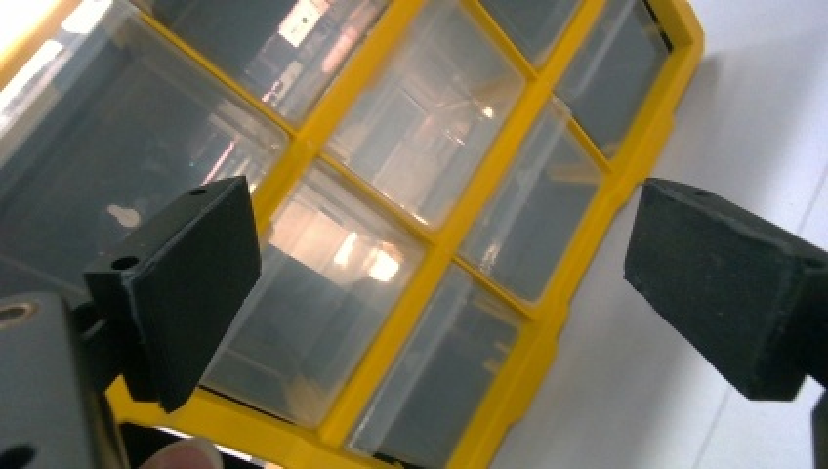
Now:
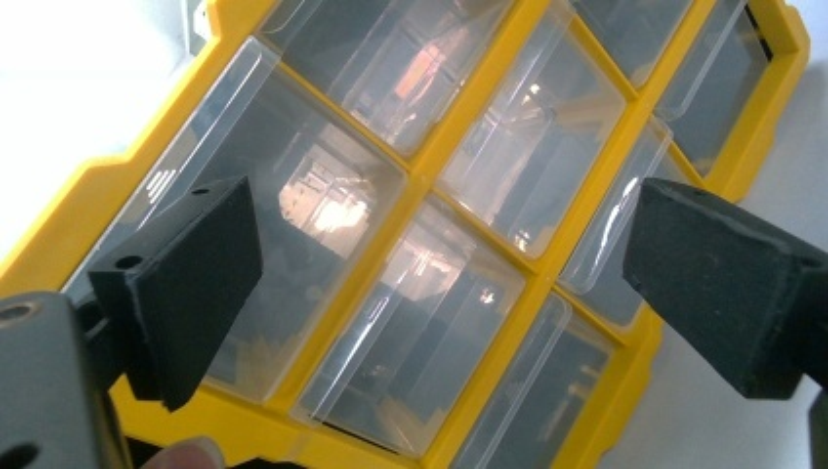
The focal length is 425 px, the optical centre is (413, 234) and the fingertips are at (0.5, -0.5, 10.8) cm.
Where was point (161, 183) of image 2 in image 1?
[9, 129]
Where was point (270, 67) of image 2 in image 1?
[128, 15]
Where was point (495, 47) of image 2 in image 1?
[388, 11]
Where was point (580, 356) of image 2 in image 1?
[488, 329]
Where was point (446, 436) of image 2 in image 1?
[343, 405]
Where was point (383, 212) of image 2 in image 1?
[268, 172]
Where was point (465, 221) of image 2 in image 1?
[358, 189]
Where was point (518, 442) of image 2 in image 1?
[423, 413]
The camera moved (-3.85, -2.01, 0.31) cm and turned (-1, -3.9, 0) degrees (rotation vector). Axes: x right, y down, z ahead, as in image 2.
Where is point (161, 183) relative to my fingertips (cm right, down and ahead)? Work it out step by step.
Match in image 1: (9, 129)
Lens distortion: small
With the camera's turn undone = (9, 129) rotated by (1, 3.9, 0) degrees = (59, 128)
Parallax in x = 59 - 161 = -102 px
Pixels from centre = 59 - 413 = -354 px
Depth = (focal length * move right - pixels from centre * move ahead) / parallax = (425 * (-3.85) - (-354) * 0.31) / (-102) = (-1636.25 - (-109.74)) / (-102) = -1526.51 / (-102) = 15.0 cm
Right of the camera = (x - centre x) * depth / focal length = (161 - 413) * 15.0 / 425 = -8.9 cm
Down from the camera = (y - centre y) * depth / focal length = (183 - 234) * 15.0 / 425 = -1.8 cm
Offset = (right, down, depth) - fingertips = (-8.9, -1.8, 15.0) - (0.5, -0.5, 10.8) = (-9.4, -1.3, 4.2) cm
Is that point where the fingertips would close? no
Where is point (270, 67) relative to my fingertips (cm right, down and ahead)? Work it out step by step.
Match in image 1: (128, 15)
Lens distortion: small
With the camera's turn undone = (128, 15) rotated by (1, 3.9, 0) degrees = (166, 15)
Parallax in x = 166 - 270 = -104 px
Pixels from centre = 166 - 413 = -247 px
Depth = (focal length * move right - pixels from centre * move ahead) / parallax = (425 * (-3.85) - (-247) * 0.31) / (-104) = (-1636.25 - (-76.57)) / (-104) = -1559.68 / (-104) = 15.0 cm
Right of the camera = (x - centre x) * depth / focal length = (270 - 413) * 15.0 / 425 = -5.0 cm
Down from the camera = (y - centre y) * depth / focal length = (67 - 234) * 15.0 / 425 = -5.9 cm
Offset = (right, down, depth) - fingertips = (-5.0, -5.9, 15.0) - (0.5, -0.5, 10.8) = (-5.5, -5.4, 4.2) cm
Is that point where the fingertips would close? no
